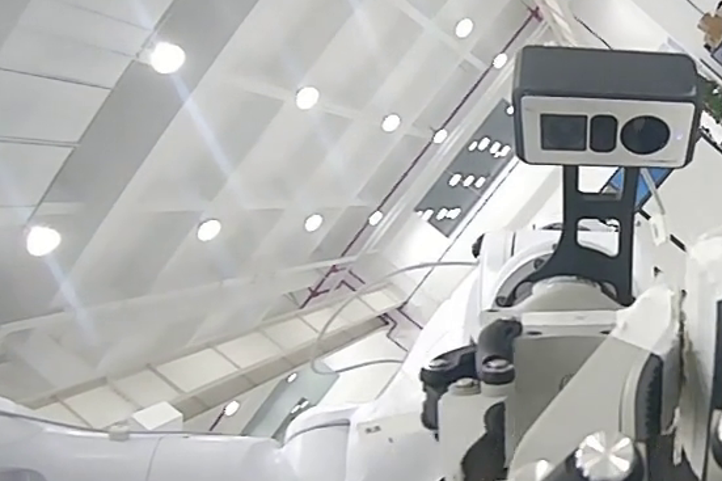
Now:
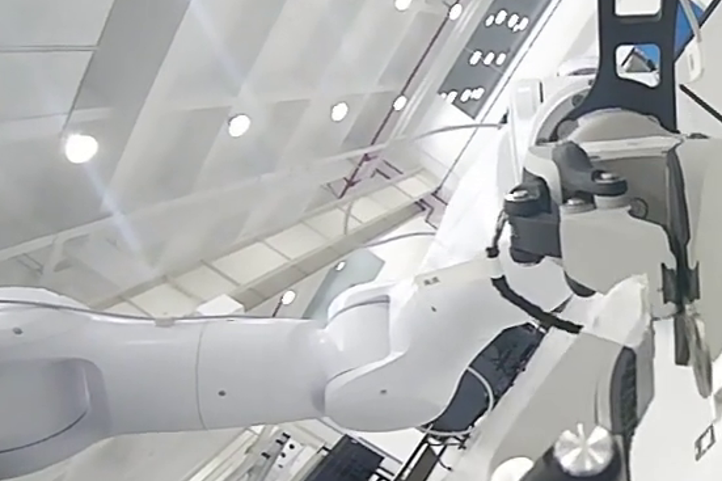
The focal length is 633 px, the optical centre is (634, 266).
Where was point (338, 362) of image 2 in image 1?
out of view
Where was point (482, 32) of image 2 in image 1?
[464, 156]
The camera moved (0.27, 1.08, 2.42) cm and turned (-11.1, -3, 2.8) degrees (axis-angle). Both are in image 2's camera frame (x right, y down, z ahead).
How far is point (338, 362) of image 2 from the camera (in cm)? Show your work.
Match in image 1: out of view, so can't triangulate
Depth by eye: about 49.4 cm
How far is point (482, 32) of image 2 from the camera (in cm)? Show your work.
Match in image 1: (464, 156)
Lens distortion: small
With the camera's turn undone = (464, 156) rotated by (11.1, 3, -2.8) degrees = (483, 34)
Disparity in y = 34 - 32 = 2 px, too small to triangulate
Depth by eye: about 671.3 cm
